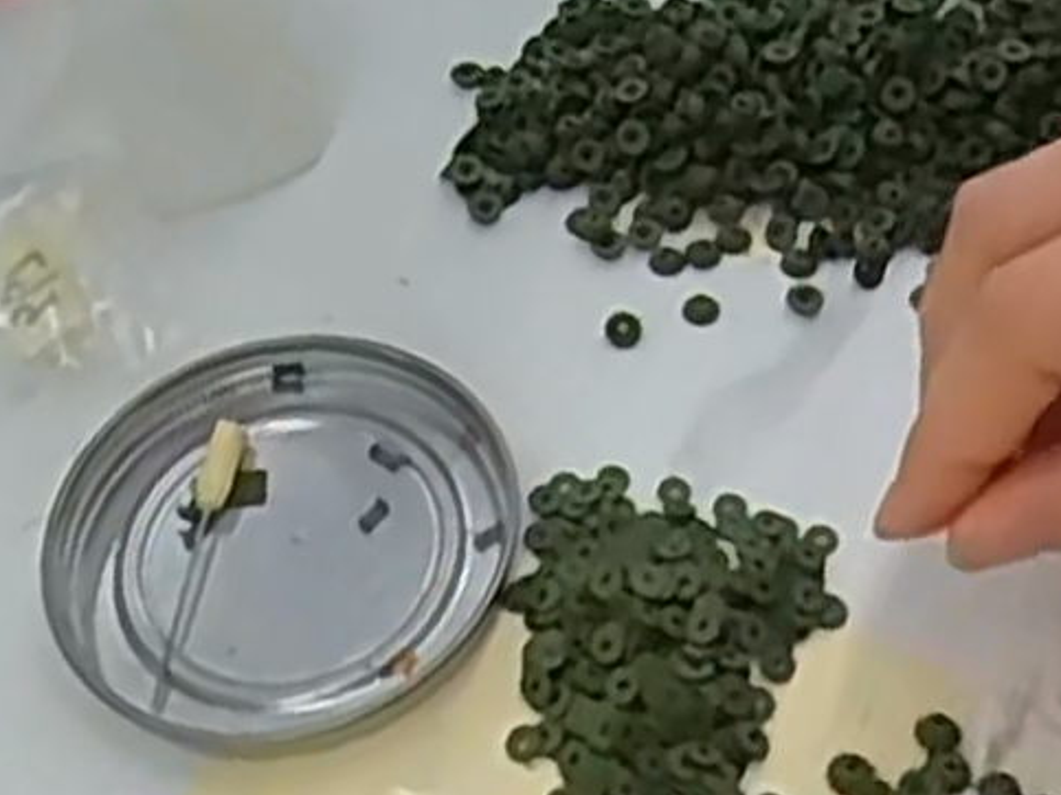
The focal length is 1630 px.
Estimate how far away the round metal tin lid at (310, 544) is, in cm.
28.3
